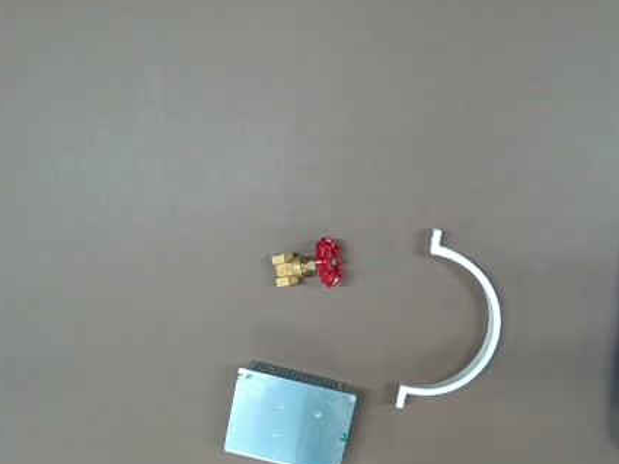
> From the camera, how far is the red-handled brass valve at <292, 265>?
[A] 1.074 meters
[B] 0.596 meters
B
> Could you tell me the width of the grey metal box at <292, 415>?
[A] 0.545 meters
[B] 0.063 meters
[C] 0.265 meters
[D] 0.129 meters
D
> I want to know how far the grey metal box at <292, 415> is from the camera.
[A] 0.610 meters
[B] 1.001 meters
[C] 1.643 meters
[D] 2.697 meters
A
